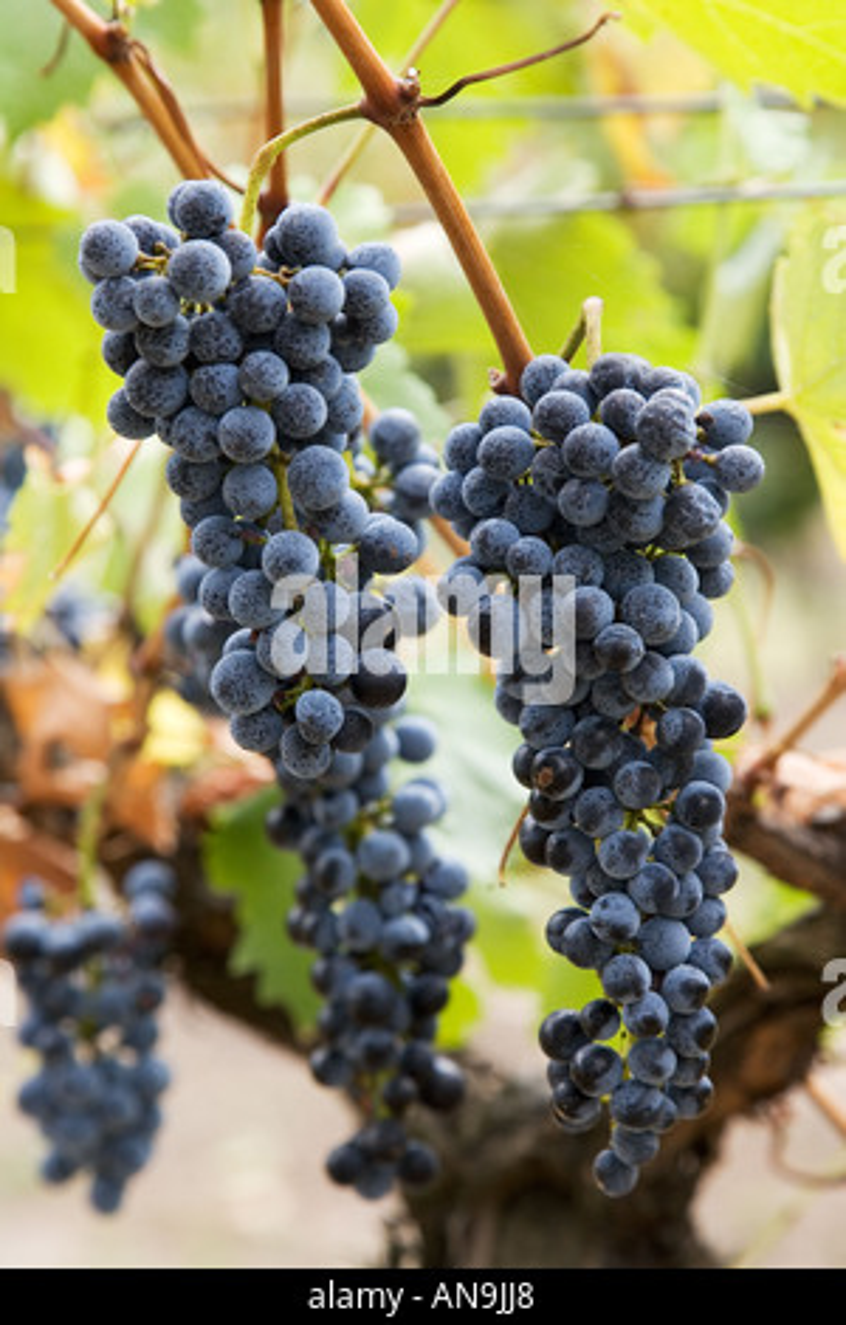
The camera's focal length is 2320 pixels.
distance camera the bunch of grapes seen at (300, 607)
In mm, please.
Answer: around 442 millimetres
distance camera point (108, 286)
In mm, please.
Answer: around 428 millimetres
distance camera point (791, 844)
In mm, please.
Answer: around 625 millimetres
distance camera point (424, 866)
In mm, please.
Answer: around 556 millimetres
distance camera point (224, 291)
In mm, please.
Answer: around 432 millimetres
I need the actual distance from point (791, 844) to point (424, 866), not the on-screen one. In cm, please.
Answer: around 12.1 centimetres
